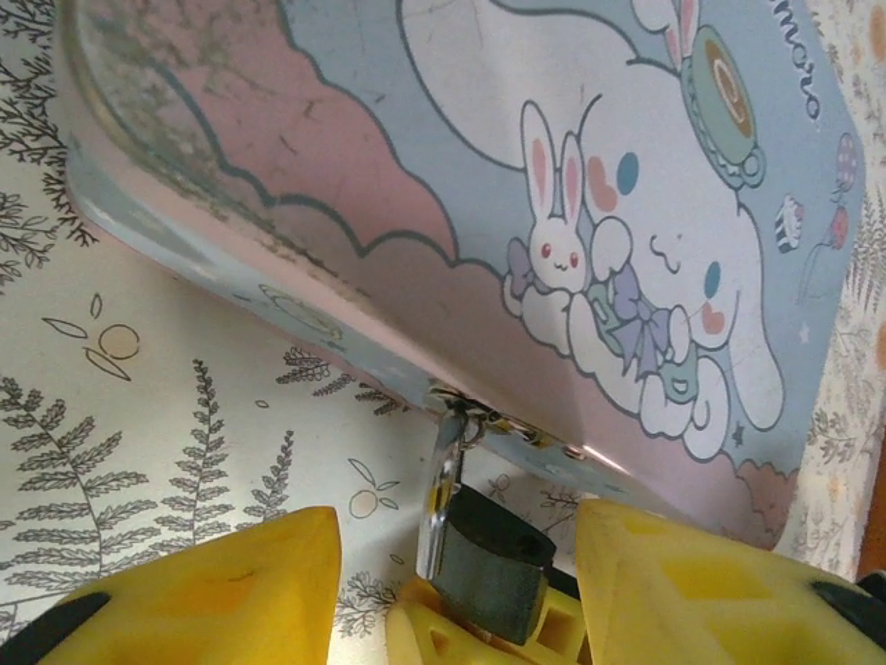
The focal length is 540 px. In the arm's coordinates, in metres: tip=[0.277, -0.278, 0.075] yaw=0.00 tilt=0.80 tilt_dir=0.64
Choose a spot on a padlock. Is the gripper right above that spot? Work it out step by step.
Padlock: at (499, 556)
Going straight down, the gripper lands at: (312, 467)
Offset right in the picture ~ 0.020 m
Offset up in the picture ~ -0.013 m
Picture right, in the arm's axes = (cos(yaw), sin(yaw)) = (cos(0.00), sin(0.00)) = (1.000, 0.000)
Picture up, in the arm's axes = (-sin(yaw), cos(yaw)) = (0.000, 1.000)
Move = offset right * picture right + offset up * picture up = 0.020 * (1.000, 0.000) + (-0.013) * (0.000, 1.000) = (0.020, -0.013) m
Target = tip + move = (0.277, -0.278) + (0.020, -0.013) = (0.297, -0.291) m
Length of the move = sqrt(0.020**2 + (-0.013)**2) = 0.024 m
Lined up (within 0.02 m)? 0.024 >= 0.02, so no
